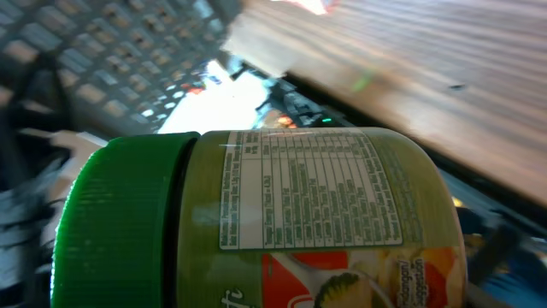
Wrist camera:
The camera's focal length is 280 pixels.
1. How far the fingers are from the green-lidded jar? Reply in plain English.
The green-lidded jar is located 3.8 cm from the end effector's fingertips.
